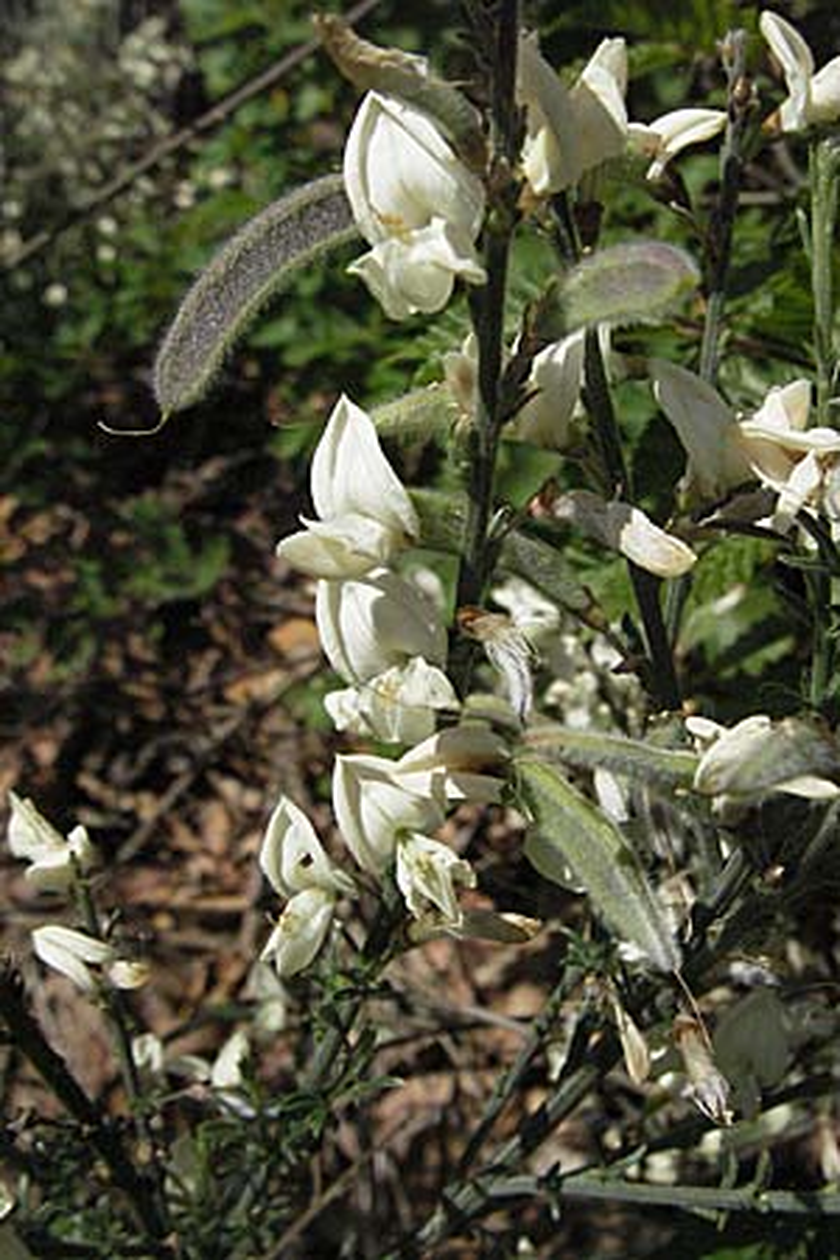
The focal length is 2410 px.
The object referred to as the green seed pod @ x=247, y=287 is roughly 3 cm long.
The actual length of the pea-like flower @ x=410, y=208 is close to 2 cm.
